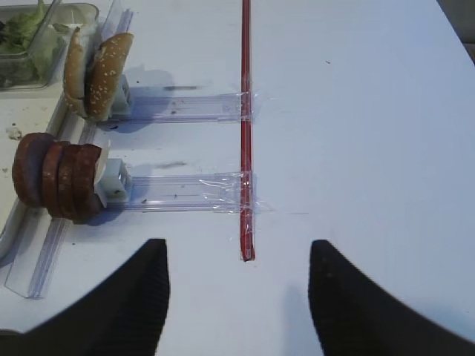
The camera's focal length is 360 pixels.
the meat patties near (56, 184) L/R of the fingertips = left
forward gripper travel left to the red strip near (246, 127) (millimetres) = 273
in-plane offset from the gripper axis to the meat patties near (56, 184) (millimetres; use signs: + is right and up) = (-139, -41)
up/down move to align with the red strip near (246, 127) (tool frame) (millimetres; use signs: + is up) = -28
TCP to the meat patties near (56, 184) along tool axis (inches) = 6.2
